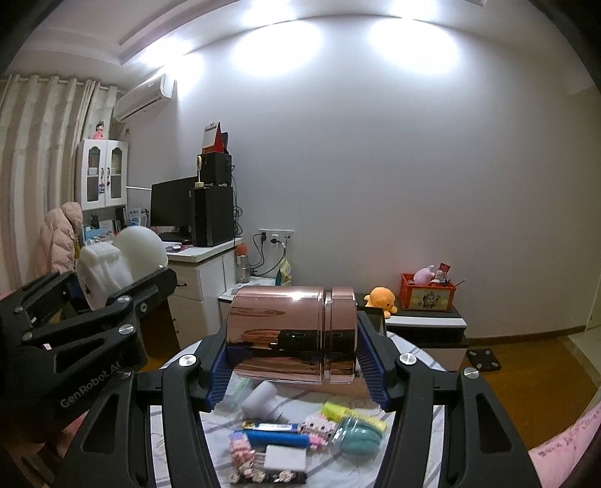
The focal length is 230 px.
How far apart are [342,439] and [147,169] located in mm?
2380

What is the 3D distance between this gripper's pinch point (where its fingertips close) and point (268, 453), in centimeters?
21.8

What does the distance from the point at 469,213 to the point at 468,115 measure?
2.247 ft

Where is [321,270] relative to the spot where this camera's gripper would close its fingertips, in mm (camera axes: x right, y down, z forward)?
(166, 51, 1397)

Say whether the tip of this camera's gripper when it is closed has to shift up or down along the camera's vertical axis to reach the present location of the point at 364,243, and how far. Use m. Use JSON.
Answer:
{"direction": "up", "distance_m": 0.123}

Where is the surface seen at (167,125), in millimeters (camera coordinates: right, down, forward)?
(-1152, -1187, 1593)

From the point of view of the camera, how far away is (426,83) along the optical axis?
102.9 cm

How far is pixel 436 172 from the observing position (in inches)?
46.48

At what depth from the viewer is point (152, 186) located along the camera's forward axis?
62.03 inches

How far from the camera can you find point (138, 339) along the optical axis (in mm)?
74

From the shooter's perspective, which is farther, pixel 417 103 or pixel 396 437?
pixel 417 103

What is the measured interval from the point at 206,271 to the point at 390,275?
1.120 metres

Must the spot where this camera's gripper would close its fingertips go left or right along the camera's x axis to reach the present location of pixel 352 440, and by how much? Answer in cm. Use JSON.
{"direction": "right", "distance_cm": 6.7}

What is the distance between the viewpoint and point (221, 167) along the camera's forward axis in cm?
132.1

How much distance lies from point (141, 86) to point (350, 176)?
2.156m

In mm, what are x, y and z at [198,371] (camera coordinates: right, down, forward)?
(-34, 39, 68)

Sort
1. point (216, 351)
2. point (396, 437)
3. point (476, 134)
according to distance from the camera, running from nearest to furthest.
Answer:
point (396, 437) < point (216, 351) < point (476, 134)

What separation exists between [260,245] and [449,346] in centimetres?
135.7

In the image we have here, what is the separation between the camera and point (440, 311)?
115.7 cm

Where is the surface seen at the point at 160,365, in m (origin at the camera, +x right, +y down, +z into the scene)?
(-0.896, 0.712, 1.224)

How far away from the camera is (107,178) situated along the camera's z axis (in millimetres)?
1616

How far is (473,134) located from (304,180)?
1.232 meters

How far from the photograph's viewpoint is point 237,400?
0.302 metres

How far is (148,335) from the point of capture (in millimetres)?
1518

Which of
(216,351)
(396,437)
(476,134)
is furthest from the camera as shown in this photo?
(476,134)

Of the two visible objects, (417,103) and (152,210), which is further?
(152,210)

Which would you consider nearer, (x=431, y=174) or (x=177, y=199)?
(x=431, y=174)
